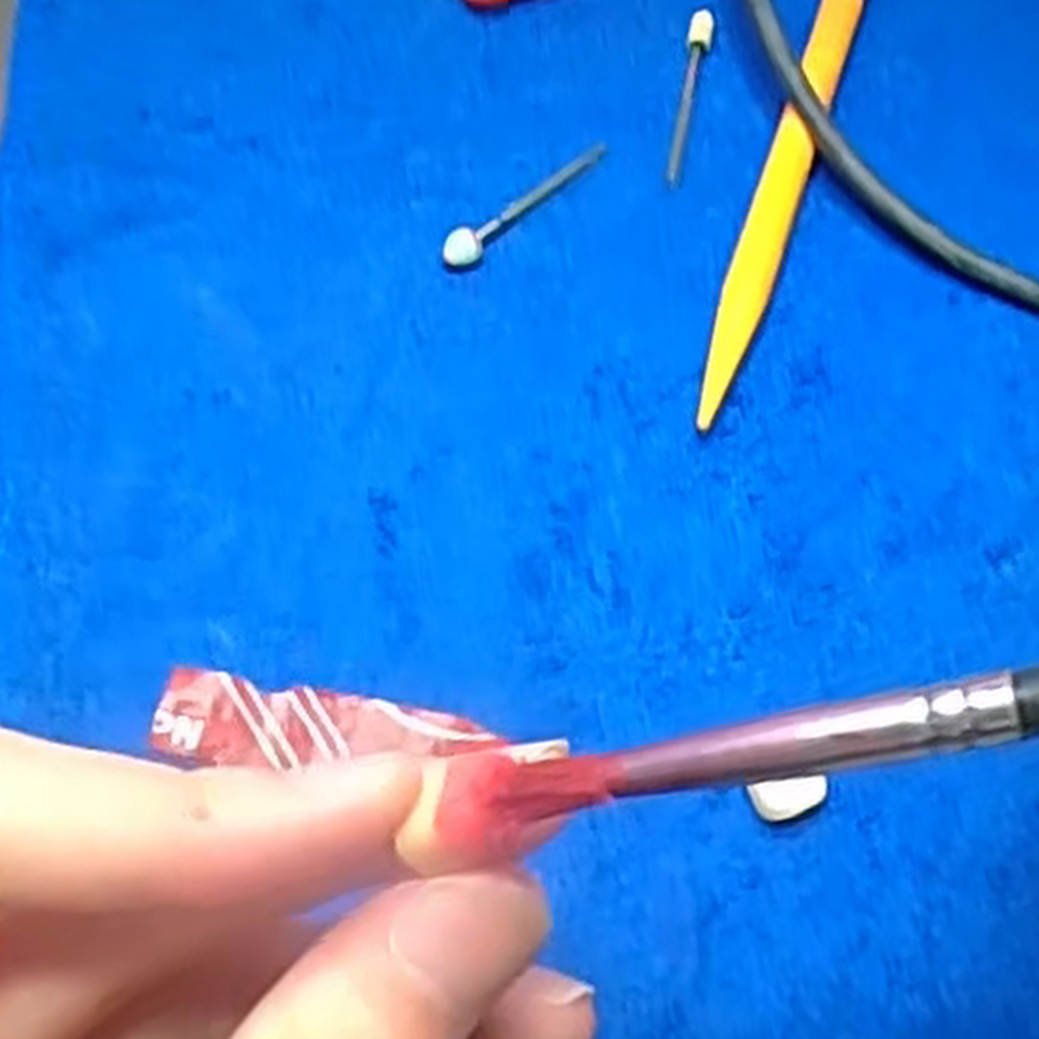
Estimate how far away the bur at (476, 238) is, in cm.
28.1
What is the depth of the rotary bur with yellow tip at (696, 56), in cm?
29.9
